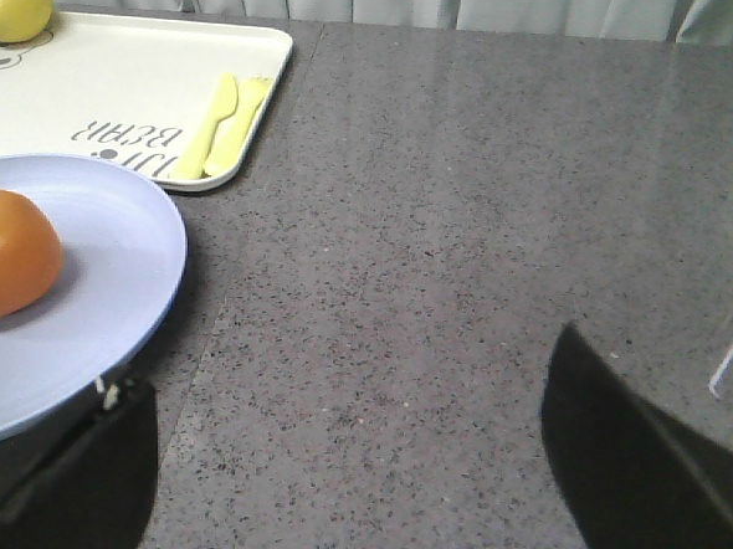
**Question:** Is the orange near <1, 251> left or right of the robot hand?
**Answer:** Left.

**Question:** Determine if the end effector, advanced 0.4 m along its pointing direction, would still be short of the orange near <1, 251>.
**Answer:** No.

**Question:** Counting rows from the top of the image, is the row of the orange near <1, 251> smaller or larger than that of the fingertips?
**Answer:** Smaller.

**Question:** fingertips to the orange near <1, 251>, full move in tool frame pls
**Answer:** Left by 0.177 m, then down by 0.049 m, then forward by 0.199 m.

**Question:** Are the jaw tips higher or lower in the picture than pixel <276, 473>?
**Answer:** Higher.

